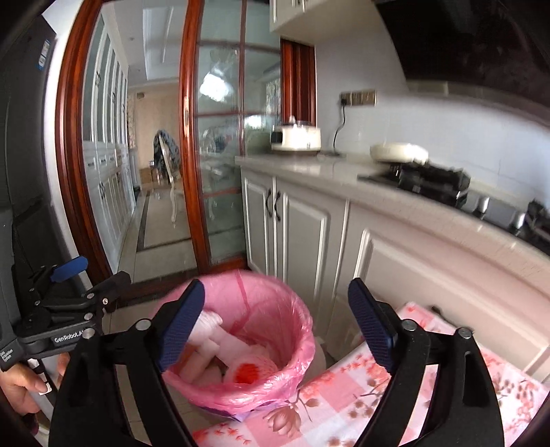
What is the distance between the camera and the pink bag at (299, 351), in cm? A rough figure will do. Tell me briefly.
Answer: It's roughly 23 cm from the lens.
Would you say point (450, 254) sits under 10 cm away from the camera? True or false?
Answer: false
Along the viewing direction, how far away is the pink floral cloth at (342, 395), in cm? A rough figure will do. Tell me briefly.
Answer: Maybe 22 cm.
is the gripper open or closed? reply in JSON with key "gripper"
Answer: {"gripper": "open"}
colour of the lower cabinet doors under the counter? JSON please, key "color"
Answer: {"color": "white"}
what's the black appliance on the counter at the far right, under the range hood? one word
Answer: stove
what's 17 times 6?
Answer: It's 102
